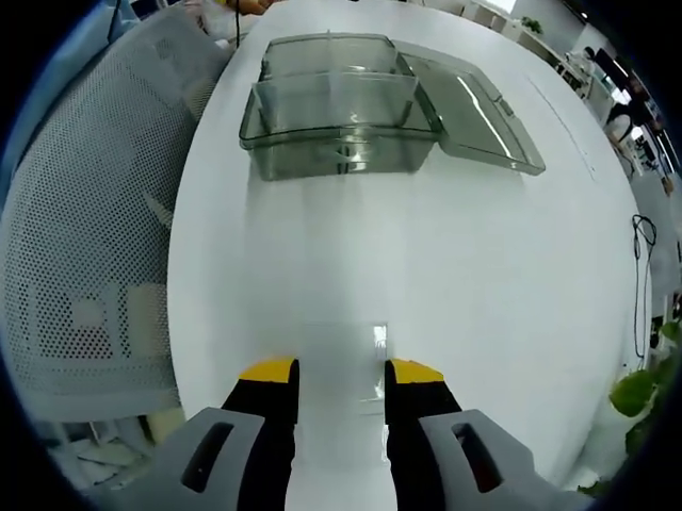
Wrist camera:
Input: How far off is the spot at (487,197) from whoever took this picture (inches)?
Output: 5.8 inches
Input: What's the depth to the spot at (384,320) (inches)?
Output: 5.0 inches
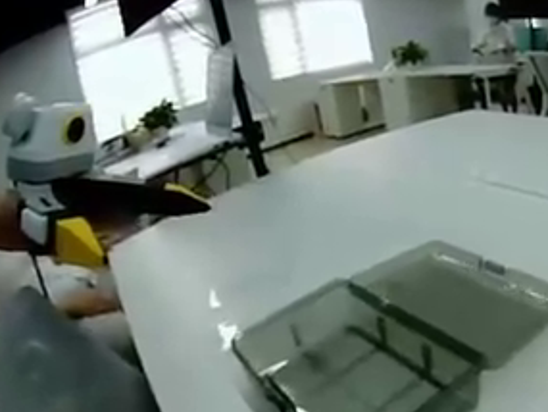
Input: How far off is the spot at (112,103) from whoever took this picture (inches)?
Output: 174.9 inches
Input: What's the depth to the spot at (422,387) (inches)?
Output: 10.1 inches
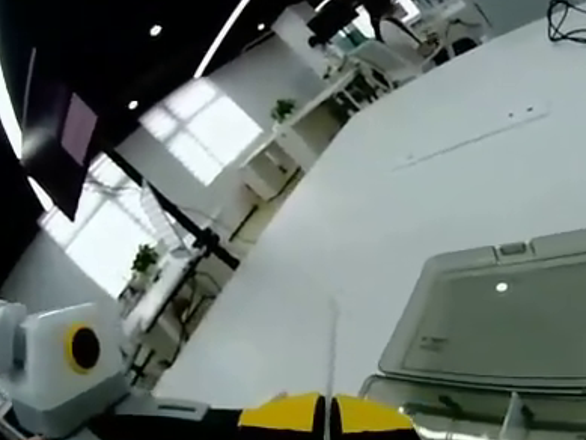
Input: How far off is the spot at (70,261) from whoever took this picture (inches)?
Output: 149.2 inches
Input: What's the depth to the spot at (503,300) (inches)?
Output: 7.0 inches
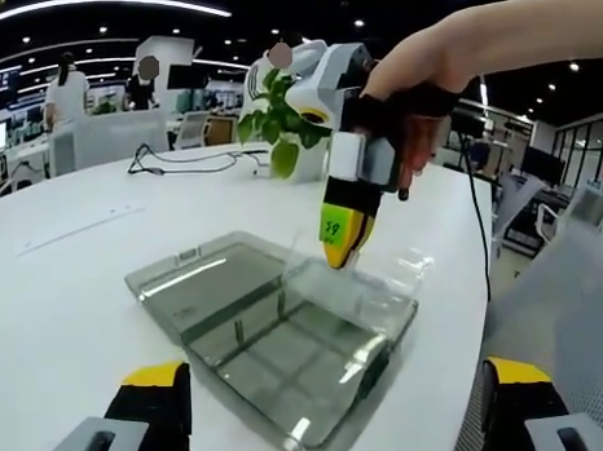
Input: How far off is the spot at (267,185) from whoever took this picture (inches)?
Output: 26.0 inches
Input: What's the depth to the spot at (245,367) (inches)?
Output: 7.5 inches
